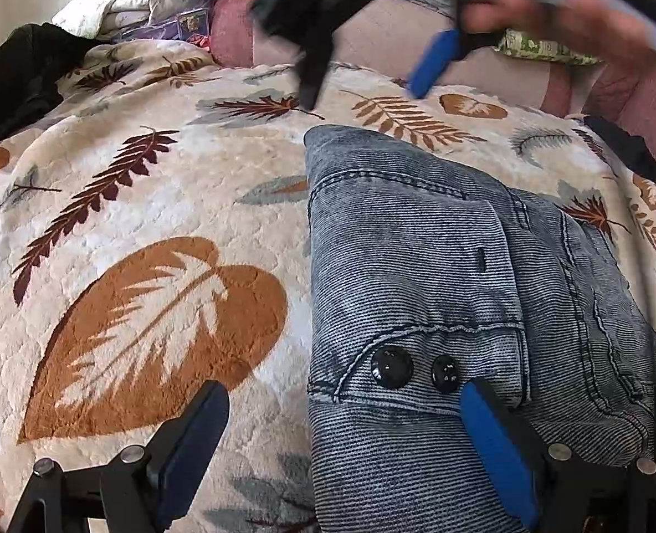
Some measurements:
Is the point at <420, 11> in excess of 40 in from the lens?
No

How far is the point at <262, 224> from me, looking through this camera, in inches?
The point at <262, 224> sits about 8.6 in away.

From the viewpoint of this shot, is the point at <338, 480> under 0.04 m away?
No

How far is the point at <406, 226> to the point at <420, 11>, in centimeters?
About 61.6 cm apart.

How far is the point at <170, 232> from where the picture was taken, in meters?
It's roughly 0.204 m from the lens.

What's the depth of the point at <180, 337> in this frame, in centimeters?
It's about 15.2 cm away.

